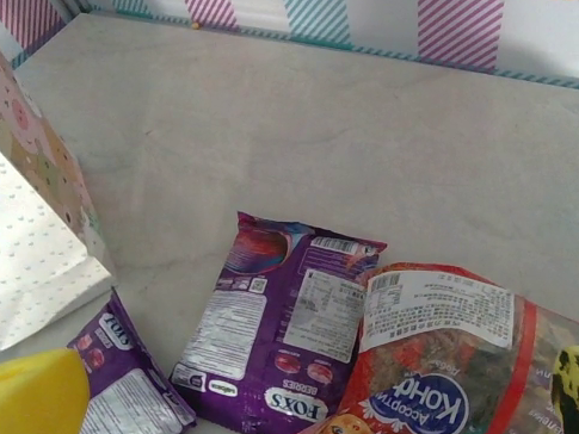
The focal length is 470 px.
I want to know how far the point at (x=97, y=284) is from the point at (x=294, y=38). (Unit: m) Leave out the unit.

0.394

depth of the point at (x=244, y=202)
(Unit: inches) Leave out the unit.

18.1

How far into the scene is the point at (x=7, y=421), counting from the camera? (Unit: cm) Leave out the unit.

7.5

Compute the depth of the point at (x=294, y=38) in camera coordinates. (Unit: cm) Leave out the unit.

61.5

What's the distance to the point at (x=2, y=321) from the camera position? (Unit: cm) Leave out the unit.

39.4

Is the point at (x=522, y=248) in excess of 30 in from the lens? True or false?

False

